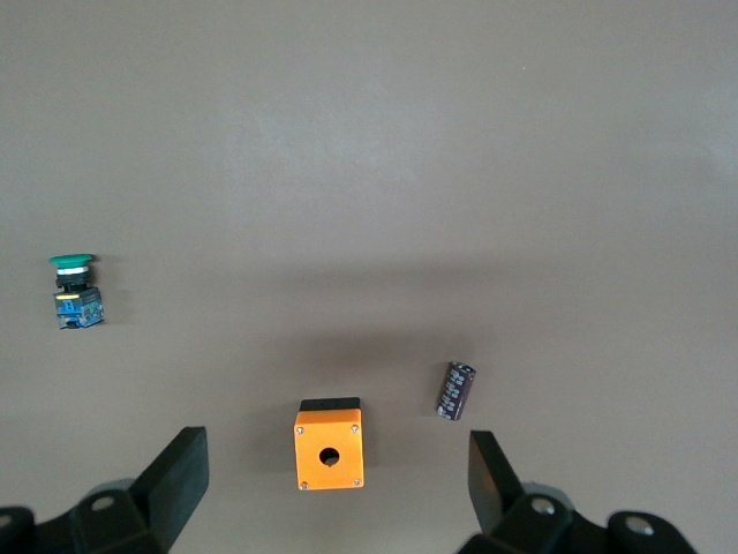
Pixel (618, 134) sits 493 mm from the camera.
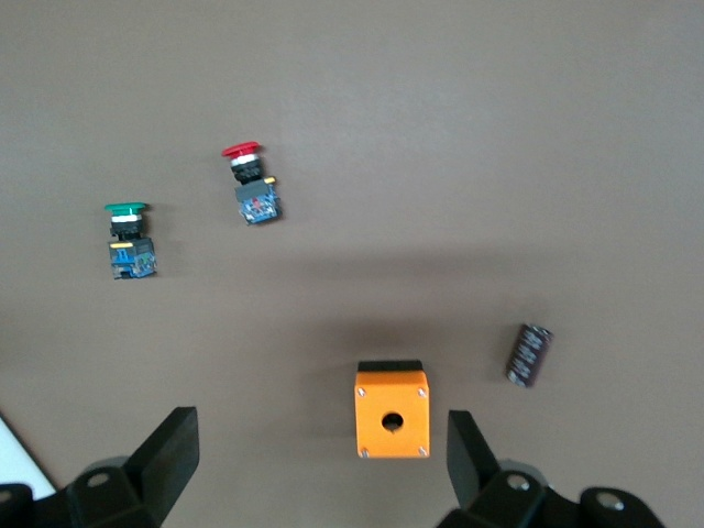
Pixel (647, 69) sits 404 mm from the camera.
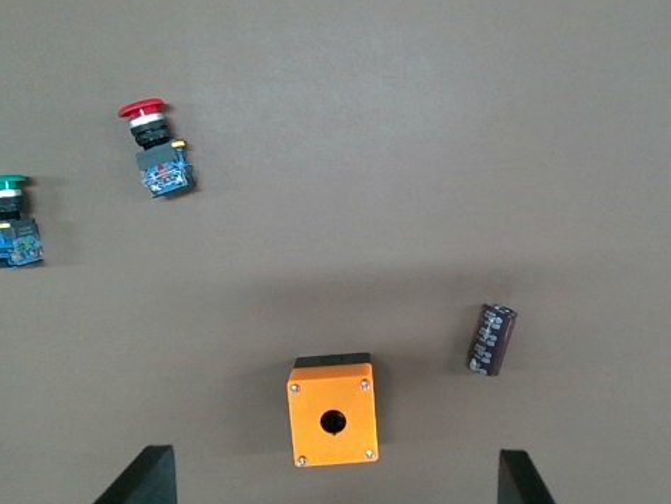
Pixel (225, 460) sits 546 mm from the camera.
